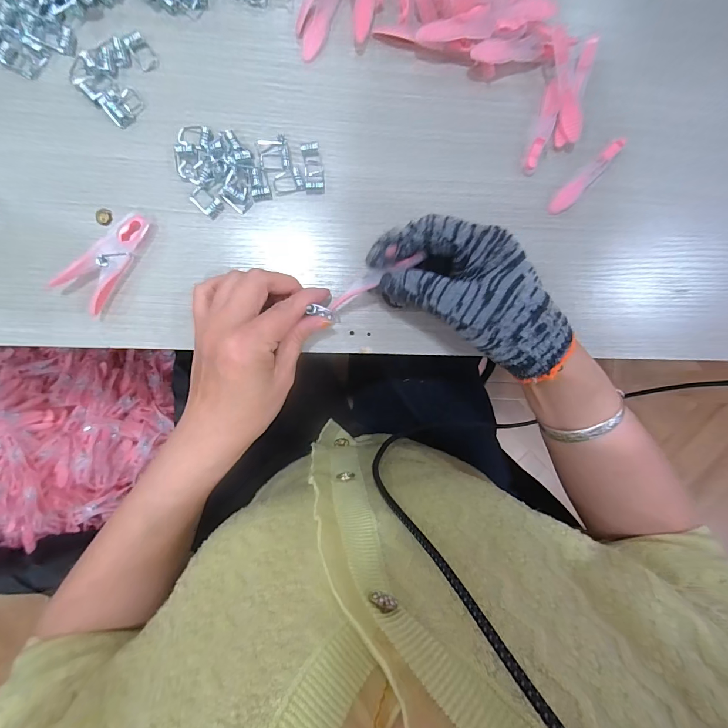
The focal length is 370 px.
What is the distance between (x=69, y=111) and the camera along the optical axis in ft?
0.85

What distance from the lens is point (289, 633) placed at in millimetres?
168

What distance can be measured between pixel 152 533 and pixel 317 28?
38.6cm

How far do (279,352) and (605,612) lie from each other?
231mm

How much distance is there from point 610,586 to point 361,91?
1.186 feet

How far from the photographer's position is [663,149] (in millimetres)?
482

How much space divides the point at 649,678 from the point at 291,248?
12.23 inches

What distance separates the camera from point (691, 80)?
44.6 cm

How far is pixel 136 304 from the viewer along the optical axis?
0.27 metres

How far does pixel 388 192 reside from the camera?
0.28 metres

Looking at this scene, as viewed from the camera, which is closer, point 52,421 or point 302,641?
point 302,641

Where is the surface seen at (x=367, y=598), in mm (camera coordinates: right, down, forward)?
(2, 114, 178)

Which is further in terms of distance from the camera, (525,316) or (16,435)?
(16,435)

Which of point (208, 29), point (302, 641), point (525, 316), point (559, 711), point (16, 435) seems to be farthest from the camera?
point (16, 435)

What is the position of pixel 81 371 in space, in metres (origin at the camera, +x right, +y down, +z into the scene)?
(-0.471, 0.013, 0.607)

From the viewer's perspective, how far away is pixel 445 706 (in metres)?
0.14

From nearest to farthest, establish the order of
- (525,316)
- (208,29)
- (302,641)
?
(302,641) < (525,316) < (208,29)

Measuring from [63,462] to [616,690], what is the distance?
734mm

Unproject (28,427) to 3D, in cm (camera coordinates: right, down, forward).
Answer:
(-54.0, 10.2, 58.5)

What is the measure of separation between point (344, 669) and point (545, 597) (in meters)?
0.10

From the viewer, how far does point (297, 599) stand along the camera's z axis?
18.5 centimetres

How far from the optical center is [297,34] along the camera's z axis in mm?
267
